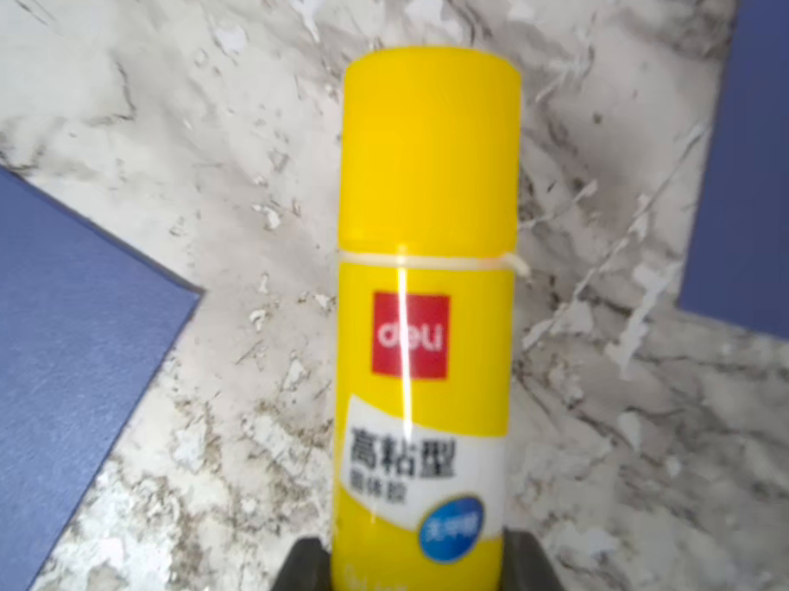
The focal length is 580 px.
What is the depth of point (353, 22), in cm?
15.2
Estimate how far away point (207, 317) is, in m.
0.144
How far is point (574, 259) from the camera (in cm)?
15.1
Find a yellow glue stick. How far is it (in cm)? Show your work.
Location: (432, 102)
Edge pixels: (336, 404), (507, 410)
Size in the image = √((507 − 336)² + (410 − 404)²) = 171 px
True size ≈ 2.1 cm
Depth = focal length × true size / size in the image = 580 × 2.1 / 171 = 7.1 cm
